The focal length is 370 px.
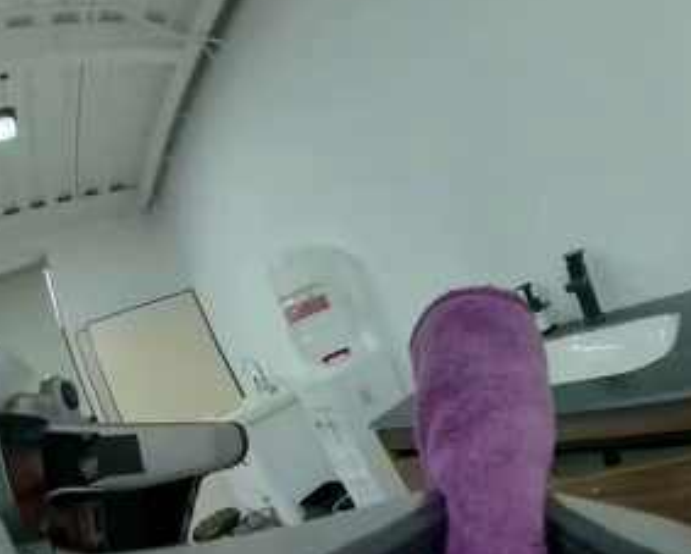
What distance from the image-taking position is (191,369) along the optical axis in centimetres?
301.5

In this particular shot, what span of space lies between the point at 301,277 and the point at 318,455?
3.392ft

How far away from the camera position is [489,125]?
0.909 metres

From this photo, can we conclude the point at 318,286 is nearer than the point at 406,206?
No

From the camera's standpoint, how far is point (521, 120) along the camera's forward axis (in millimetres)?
834

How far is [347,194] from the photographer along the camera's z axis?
1.421 m

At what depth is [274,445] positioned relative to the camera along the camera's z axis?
6.066 feet

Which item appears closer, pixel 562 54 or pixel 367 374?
pixel 562 54

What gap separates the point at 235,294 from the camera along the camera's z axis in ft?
8.233

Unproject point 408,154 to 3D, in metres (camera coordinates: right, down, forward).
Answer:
(0.184, -0.388, 1.153)

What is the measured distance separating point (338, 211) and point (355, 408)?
753 mm

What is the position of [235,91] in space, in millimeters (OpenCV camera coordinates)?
(-621, -964, 1980)

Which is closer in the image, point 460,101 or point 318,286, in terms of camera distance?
point 460,101

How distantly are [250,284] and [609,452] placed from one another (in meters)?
2.114

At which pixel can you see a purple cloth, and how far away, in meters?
[492, 491], 0.067 meters

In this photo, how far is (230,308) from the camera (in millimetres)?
2665

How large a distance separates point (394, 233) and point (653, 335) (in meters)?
0.884

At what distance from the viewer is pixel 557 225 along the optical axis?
81.2 centimetres
